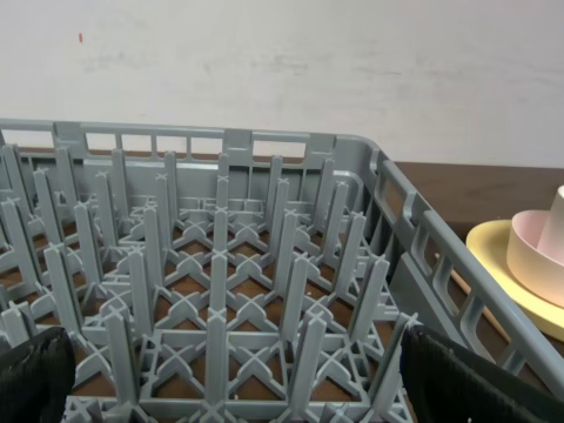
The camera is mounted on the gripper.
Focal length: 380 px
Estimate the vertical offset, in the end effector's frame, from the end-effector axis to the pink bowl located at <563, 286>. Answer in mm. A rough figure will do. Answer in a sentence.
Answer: The up/down move of the end effector in its own frame that lines it up with the pink bowl located at <563, 286> is 130 millimetres down.
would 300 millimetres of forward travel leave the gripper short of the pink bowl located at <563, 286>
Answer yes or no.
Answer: no
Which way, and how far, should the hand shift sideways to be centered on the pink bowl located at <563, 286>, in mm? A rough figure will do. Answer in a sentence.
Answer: The left/right gap between the gripper fingers and the pink bowl located at <563, 286> measures 286 millimetres right.
